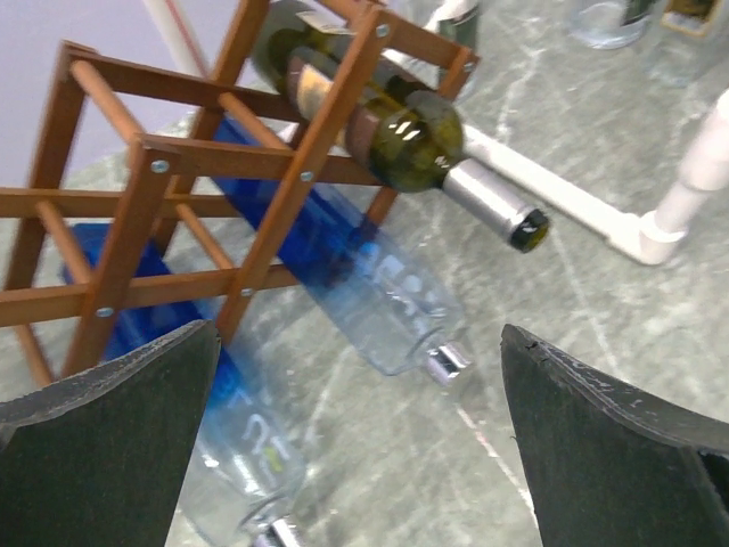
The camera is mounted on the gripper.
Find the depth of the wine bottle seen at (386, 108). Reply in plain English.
The wine bottle seen at (386, 108) sits about 33.1 centimetres away.
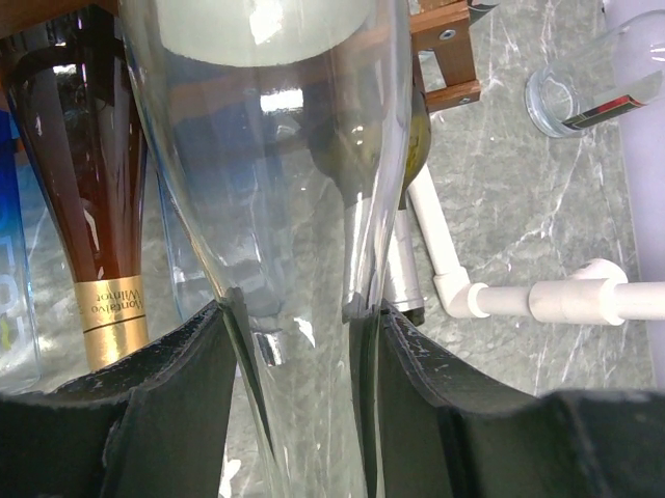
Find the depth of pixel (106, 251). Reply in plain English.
Pixel (106, 251) sits about 20.0 centimetres away.
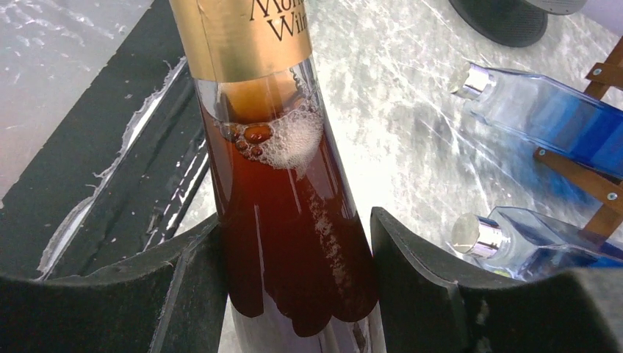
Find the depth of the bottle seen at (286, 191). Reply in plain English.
The bottle seen at (286, 191) sits about 9.9 centimetres away.
